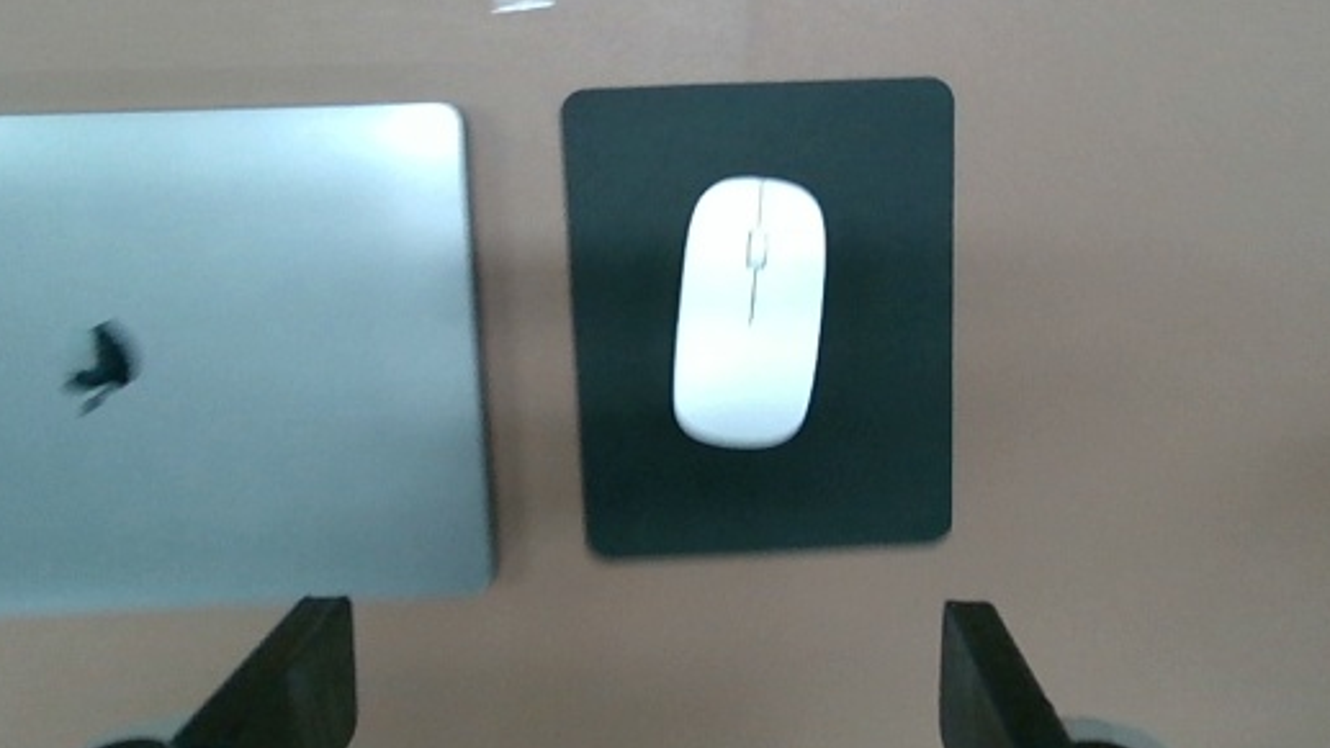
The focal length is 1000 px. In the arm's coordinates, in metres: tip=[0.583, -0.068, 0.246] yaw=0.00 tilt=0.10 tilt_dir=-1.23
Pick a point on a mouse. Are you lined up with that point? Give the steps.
Mouse: pixel (752, 255)
Going straight down, the gripper lands at: (667, 280)
Gap right in the picture ≈ 0.037 m
Gap up in the picture ≈ 0.010 m
Picture right, in the arm's axes = (cos(yaw), sin(yaw)) = (cos(0.00), sin(0.00)) = (1.000, 0.000)
Picture up, in the arm's axes = (-sin(yaw), cos(yaw)) = (0.000, 1.000)
Move = gap right × picture right + gap up × picture up = 0.037 × (1.000, 0.000) + 0.010 × (0.000, 1.000) = (0.037, 0.010) m
Target = tip + move = (0.583, -0.068) + (0.037, 0.010) = (0.620, -0.058) m
Length of the move = √(0.037² + 0.010²) = 0.038 m
Lined up (within 0.02 m)? 0.038 ≥ 0.02, so no
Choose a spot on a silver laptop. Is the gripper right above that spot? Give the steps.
Silver laptop: pixel (181, 376)
Going straight down, the gripper lands at: (667, 280)
Gap right in the picture ≈ -0.202 m
Gap up in the picture ≈ -0.032 m
Picture right, in the arm's axes = (cos(yaw), sin(yaw)) = (cos(0.00), sin(0.00)) = (1.000, 0.000)
Picture up, in the arm's axes = (-sin(yaw), cos(yaw)) = (0.000, 1.000)
Move = gap right × picture right + gap up × picture up = -0.202 × (1.000, 0.000) + (-0.032) × (0.000, 1.000) = (-0.202, -0.032) m
Target = tip + move = (0.583, -0.068) + (-0.202, -0.032) = (0.381, -0.100) m
Length of the move = √((-0.202)² + (-0.032)²) = 0.205 m
Lined up (within 0.02 m)? 0.205 ≥ 0.02, so no
